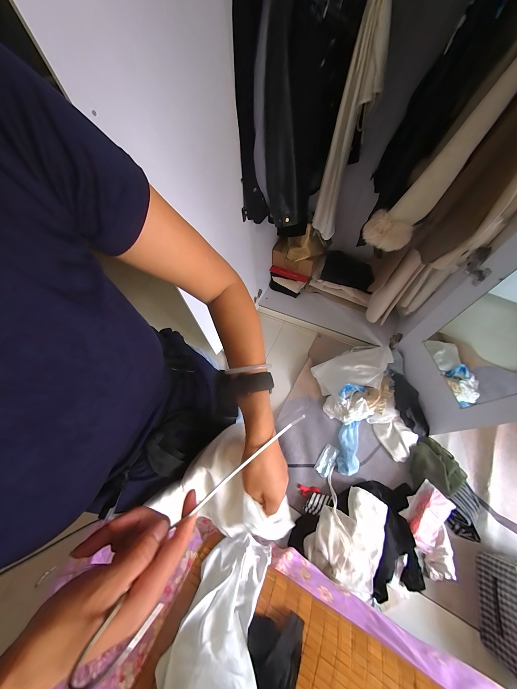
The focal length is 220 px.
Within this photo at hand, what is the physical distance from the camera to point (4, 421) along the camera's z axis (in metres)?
0.130

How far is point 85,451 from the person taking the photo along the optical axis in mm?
160

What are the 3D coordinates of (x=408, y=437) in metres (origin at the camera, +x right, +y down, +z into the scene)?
(0.754, 0.466, 1.091)

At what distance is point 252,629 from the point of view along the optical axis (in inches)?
21.97

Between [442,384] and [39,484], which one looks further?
[442,384]

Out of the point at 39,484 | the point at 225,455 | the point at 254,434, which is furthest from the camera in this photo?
the point at 225,455

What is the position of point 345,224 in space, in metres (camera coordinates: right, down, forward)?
(0.531, -0.737, 1.335)

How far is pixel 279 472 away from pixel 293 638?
0.652 meters

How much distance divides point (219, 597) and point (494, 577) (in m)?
1.080

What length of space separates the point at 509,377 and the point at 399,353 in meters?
0.665

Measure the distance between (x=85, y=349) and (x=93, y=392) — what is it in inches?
1.24

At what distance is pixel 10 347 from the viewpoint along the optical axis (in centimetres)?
13.0

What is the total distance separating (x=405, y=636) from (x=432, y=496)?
0.470 metres

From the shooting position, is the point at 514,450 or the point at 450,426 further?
the point at 514,450

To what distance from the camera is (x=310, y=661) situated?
1.776 ft

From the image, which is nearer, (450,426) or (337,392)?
(450,426)

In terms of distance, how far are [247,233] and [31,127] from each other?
101.3 centimetres

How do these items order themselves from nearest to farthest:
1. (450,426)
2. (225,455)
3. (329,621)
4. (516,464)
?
(225,455) < (329,621) < (450,426) < (516,464)

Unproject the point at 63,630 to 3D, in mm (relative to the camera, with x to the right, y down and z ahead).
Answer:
(-119, 175, 133)

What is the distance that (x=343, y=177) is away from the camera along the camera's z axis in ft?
3.604

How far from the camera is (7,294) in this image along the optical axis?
5.04 inches

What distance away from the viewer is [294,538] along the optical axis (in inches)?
38.12

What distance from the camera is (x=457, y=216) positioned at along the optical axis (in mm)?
654
